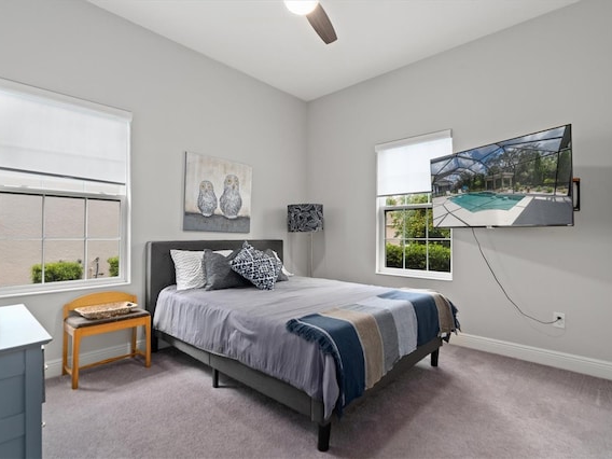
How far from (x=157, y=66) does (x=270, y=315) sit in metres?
2.75

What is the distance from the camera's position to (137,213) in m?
3.18

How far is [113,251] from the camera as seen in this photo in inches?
123

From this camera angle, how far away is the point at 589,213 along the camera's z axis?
2657mm

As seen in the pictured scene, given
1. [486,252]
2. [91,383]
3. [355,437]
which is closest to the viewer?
[355,437]

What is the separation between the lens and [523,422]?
1971 mm

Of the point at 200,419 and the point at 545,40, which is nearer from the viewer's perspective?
the point at 200,419

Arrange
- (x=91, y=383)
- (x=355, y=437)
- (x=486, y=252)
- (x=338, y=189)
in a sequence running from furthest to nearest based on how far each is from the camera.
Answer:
1. (x=338, y=189)
2. (x=486, y=252)
3. (x=91, y=383)
4. (x=355, y=437)

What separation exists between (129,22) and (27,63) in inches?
38.3

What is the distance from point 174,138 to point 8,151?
51.4 inches

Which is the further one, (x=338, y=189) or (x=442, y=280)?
(x=338, y=189)

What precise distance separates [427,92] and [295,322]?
9.88 feet

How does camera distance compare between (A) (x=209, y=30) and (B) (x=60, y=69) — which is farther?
(A) (x=209, y=30)

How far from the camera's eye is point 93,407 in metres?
2.18

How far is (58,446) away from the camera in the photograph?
1.79m

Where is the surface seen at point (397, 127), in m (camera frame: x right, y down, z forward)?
(1.07, -1.20, 3.89)

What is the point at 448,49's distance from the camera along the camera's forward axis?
3457mm

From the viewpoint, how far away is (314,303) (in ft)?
7.99

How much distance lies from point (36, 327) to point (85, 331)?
1256mm

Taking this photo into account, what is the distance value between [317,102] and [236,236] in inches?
89.6

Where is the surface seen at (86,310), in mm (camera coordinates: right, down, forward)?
(-1704, 634, 2644)

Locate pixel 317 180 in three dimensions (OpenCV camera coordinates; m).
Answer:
(0.17, -0.70, 4.74)

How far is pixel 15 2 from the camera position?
2.53 meters
